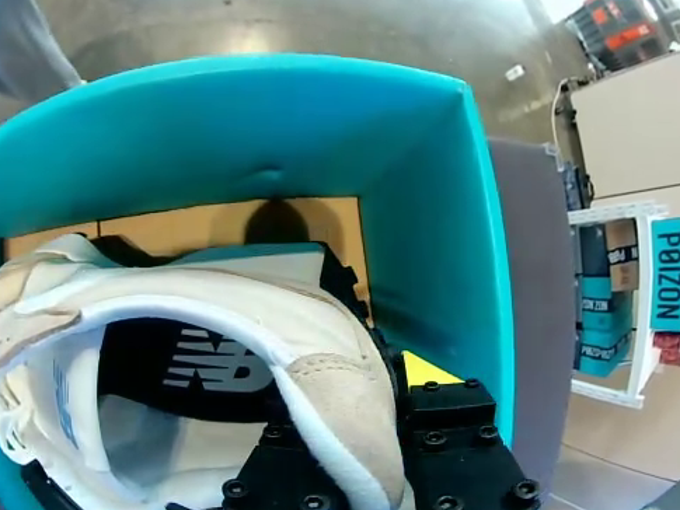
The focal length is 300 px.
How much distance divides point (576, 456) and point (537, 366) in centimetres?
180.9

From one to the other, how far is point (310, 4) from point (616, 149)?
6.469ft

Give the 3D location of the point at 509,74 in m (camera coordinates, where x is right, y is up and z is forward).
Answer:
(1.003, 1.118, 1.342)

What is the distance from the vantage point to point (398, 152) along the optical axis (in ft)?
0.483

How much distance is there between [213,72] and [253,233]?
0.457 feet

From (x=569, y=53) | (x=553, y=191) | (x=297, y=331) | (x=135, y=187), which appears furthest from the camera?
(x=569, y=53)

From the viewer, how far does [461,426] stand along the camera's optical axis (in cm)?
7.1

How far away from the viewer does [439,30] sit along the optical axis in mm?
1225

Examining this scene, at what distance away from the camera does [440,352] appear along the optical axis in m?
0.144

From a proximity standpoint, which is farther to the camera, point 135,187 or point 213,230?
point 213,230

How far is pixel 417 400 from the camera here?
0.261 ft

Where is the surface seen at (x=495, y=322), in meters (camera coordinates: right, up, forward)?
(0.061, -0.028, 0.104)

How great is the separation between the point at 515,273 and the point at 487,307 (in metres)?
0.227

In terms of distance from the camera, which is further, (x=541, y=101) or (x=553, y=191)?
(x=541, y=101)

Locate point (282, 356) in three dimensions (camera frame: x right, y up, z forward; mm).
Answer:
(-15, -25, 69)

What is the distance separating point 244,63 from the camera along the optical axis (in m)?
0.076

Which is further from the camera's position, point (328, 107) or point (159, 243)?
point (159, 243)

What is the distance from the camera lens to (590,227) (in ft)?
2.814

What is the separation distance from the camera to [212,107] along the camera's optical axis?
9.0cm

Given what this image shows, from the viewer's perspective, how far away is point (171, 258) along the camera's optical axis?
7.41 inches

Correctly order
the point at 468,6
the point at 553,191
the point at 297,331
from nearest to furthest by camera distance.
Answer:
the point at 297,331 < the point at 553,191 < the point at 468,6

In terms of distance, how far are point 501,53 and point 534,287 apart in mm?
1876

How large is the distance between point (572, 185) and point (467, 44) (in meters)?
1.021
